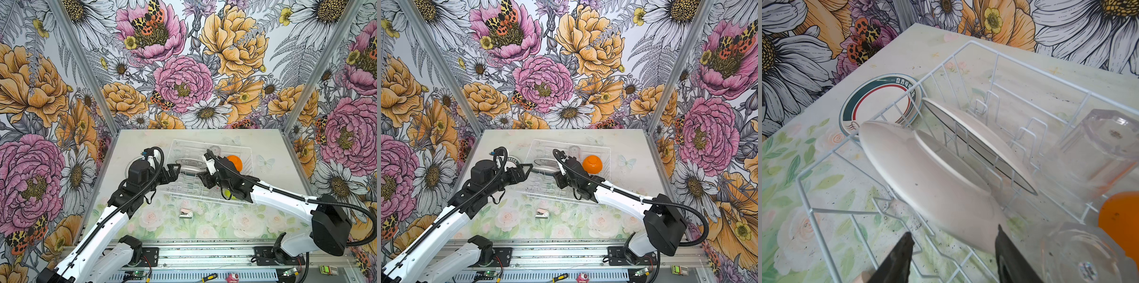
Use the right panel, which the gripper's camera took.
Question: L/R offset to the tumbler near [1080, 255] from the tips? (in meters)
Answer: Close to 0.10 m right.

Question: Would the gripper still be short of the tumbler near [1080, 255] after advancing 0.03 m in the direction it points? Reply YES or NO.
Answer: NO

